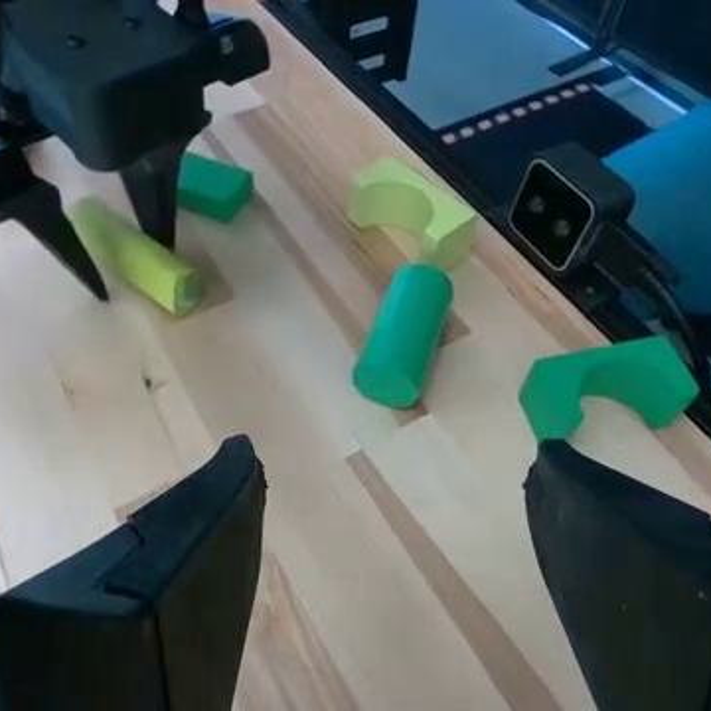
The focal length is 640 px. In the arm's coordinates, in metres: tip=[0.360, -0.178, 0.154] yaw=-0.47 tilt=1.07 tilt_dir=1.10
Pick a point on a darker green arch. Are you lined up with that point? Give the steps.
Darker green arch: pixel (609, 386)
Spot straight below the gripper: (369, 690)
Offset right in the picture ≈ 0.105 m
Offset up in the picture ≈ 0.113 m
Picture right, in the arm's axes = (cos(yaw), sin(yaw)) = (cos(-0.47), sin(-0.47)) = (0.892, -0.453)
Picture up, in the arm's axes = (-sin(yaw), cos(yaw)) = (0.453, 0.892)
Move = offset right · picture right + offset up · picture up = 0.105 · (0.892, -0.453) + 0.113 · (0.453, 0.892) = (0.145, 0.053) m
Target = tip + move = (0.360, -0.178) + (0.145, 0.053) = (0.505, -0.125) m
Distance to move = √(0.145² + 0.053²) = 0.154 m
Lined up (within 0.02 m)? 0.154 ≥ 0.02, so no
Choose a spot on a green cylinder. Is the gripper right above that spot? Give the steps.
Green cylinder: pixel (401, 330)
Spot straight below the gripper: (369, 690)
Offset right in the picture ≈ 0.018 m
Offset up in the picture ≈ 0.129 m
Picture right, in the arm's axes = (cos(yaw), sin(yaw)) = (cos(-0.47), sin(-0.47)) = (0.892, -0.453)
Picture up, in the arm's axes = (-sin(yaw), cos(yaw)) = (0.453, 0.892)
Move = offset right · picture right + offset up · picture up = 0.018 · (0.892, -0.453) + 0.129 · (0.453, 0.892) = (0.074, 0.107) m
Target = tip + move = (0.360, -0.178) + (0.074, 0.107) = (0.434, -0.071) m
Distance to move = √(0.074² + 0.107²) = 0.130 m
Lined up (within 0.02 m)? 0.130 ≥ 0.02, so no
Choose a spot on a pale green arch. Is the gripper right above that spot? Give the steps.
Pale green arch: pixel (411, 208)
Spot straight below the gripper: (369, 690)
Offset right in the picture ≈ 0.029 m
Offset up in the picture ≈ 0.215 m
Picture right, in the arm's axes = (cos(yaw), sin(yaw)) = (cos(-0.47), sin(-0.47)) = (0.892, -0.453)
Picture up, in the arm's axes = (-sin(yaw), cos(yaw)) = (0.453, 0.892)
Move = offset right · picture right + offset up · picture up = 0.029 · (0.892, -0.453) + 0.215 · (0.453, 0.892) = (0.123, 0.179) m
Target = tip + move = (0.360, -0.178) + (0.123, 0.179) = (0.483, 0.001) m
Distance to move = √(0.123² + 0.179²) = 0.217 m
Lined up (within 0.02 m)? 0.217 ≥ 0.02, so no
